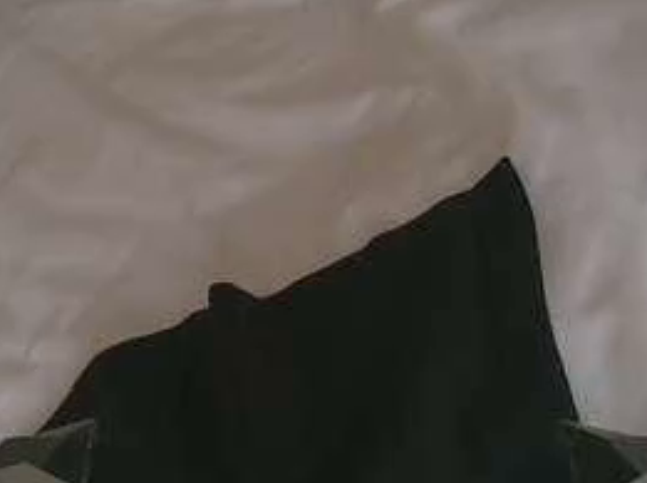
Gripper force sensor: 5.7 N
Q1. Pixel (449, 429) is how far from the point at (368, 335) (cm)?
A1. 5.9 cm

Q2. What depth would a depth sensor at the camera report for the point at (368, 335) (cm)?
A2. 38.6 cm

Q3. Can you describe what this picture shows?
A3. A piece of black fabric with a pointed corner lies on a rumpled pale beige sheet, with gripper fingers visible at the lower corners.

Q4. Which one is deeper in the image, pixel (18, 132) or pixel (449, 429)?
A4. Pixel (18, 132)

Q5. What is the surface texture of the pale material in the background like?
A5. It is covered in soft wrinkles and creases.

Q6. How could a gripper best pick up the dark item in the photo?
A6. Pinch an edge and lift gently.

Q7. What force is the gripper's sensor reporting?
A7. The gripper's force sensor reports 5.7 N.

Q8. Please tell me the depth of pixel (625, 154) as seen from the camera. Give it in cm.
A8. 35.3 cm

